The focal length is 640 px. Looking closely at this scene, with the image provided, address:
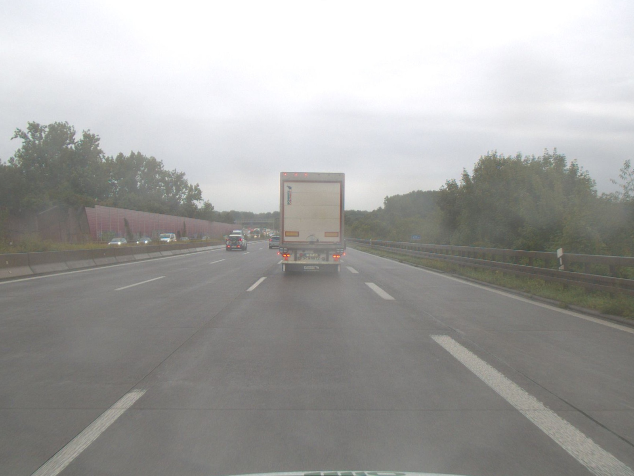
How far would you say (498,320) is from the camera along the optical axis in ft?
39.3

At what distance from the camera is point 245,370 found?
733 centimetres

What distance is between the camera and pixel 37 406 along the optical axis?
5658mm

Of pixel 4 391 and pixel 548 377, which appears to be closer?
pixel 4 391

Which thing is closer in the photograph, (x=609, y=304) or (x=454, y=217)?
(x=609, y=304)

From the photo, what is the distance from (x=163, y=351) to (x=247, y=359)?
1242mm

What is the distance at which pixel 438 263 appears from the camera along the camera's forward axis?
30388 mm

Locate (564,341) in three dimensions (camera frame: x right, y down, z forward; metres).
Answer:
(3.68, 1.47, 9.52)

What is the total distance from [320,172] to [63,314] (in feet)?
45.0

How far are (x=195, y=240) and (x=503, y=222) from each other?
3235 cm

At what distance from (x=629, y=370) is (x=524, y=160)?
120ft

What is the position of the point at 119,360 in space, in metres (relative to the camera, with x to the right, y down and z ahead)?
(-2.44, 1.43, 7.90)

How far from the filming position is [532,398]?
609 centimetres

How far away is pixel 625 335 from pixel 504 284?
31.9 ft

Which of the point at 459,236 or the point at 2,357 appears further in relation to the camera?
the point at 459,236

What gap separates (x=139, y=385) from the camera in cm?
649

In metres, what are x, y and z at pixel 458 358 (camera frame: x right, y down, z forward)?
(1.82, 1.47, 8.20)

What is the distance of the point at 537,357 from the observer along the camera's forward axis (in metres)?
8.29

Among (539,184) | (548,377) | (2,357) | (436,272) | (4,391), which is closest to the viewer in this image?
(4,391)

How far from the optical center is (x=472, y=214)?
4289cm

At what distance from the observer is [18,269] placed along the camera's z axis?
74.2 feet

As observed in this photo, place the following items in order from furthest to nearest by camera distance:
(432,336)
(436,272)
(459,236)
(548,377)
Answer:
(459,236), (436,272), (432,336), (548,377)

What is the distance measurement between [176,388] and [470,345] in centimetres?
458
